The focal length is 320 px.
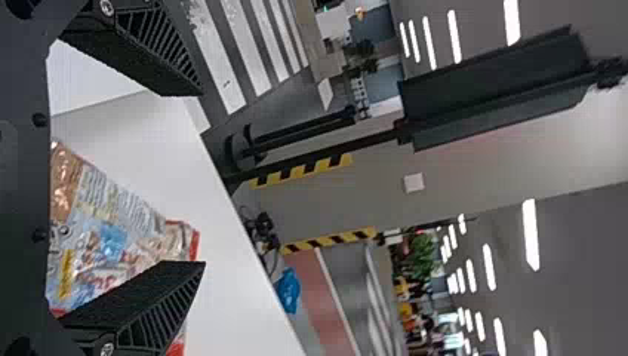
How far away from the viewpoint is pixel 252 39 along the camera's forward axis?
3276mm

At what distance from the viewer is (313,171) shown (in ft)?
7.618

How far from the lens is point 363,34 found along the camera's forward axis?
14.263 metres

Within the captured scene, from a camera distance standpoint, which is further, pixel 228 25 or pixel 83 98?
pixel 228 25

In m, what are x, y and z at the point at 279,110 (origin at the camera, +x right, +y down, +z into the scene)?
(-0.450, -0.746, 3.631)

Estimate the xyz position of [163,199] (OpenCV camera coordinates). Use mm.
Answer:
(-239, 35, 493)

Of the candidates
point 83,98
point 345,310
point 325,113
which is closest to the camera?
point 83,98

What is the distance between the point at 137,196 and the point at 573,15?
3.310 metres

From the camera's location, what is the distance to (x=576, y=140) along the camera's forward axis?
79.36 inches

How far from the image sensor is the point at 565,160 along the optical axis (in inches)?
81.46

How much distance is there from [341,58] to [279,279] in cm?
667.4

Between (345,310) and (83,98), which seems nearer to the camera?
(83,98)

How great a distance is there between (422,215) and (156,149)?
2129mm

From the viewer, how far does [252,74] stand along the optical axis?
9.984ft

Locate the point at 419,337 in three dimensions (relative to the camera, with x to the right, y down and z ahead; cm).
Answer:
(320.5, 511.3, 1016.8)

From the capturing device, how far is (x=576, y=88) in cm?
122.1

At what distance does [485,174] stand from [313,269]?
1.967m

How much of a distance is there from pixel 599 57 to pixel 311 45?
5.041 m

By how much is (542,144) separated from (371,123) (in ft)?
4.140

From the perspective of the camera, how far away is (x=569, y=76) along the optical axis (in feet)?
4.157

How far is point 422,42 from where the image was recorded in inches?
342.52

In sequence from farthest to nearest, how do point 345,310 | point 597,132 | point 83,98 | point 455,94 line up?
1. point 345,310
2. point 597,132
3. point 455,94
4. point 83,98

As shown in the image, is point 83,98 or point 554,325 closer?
point 83,98
